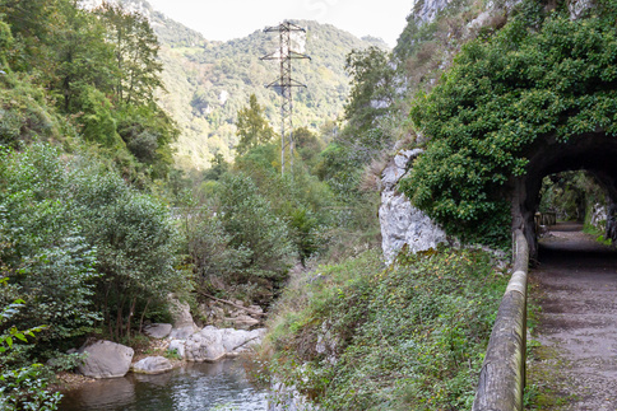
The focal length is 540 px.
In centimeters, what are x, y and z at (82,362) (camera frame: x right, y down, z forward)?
(-786, 568, 1976)

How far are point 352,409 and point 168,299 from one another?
19169mm

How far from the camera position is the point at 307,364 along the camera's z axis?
35.6ft

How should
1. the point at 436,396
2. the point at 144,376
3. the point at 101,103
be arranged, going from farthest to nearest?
1. the point at 101,103
2. the point at 144,376
3. the point at 436,396

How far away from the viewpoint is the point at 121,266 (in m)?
22.0

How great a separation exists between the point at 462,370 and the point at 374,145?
27666 mm

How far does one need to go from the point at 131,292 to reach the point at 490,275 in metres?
16.6

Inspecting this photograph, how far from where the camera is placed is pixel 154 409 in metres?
16.1

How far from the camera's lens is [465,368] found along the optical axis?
20.1 ft

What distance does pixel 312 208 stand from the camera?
41.4 metres

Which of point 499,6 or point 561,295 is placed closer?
point 561,295

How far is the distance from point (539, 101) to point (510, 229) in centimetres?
321

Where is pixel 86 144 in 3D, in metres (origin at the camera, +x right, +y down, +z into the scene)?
(-12.24, -3.11, 33.28)

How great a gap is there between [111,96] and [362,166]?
69.0ft

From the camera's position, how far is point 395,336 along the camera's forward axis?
30.4ft

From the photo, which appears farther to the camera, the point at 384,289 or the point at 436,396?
the point at 384,289

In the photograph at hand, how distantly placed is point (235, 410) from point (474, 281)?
8712mm

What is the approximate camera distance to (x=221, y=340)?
2361 cm

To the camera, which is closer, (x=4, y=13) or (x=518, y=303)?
(x=518, y=303)

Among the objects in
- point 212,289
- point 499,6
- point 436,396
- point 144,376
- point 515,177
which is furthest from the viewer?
point 212,289

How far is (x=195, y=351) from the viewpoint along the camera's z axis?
22642 millimetres

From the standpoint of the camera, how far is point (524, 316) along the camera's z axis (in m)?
6.18

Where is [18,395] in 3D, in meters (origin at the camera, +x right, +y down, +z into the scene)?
(-2.92, 1.98, 5.75)
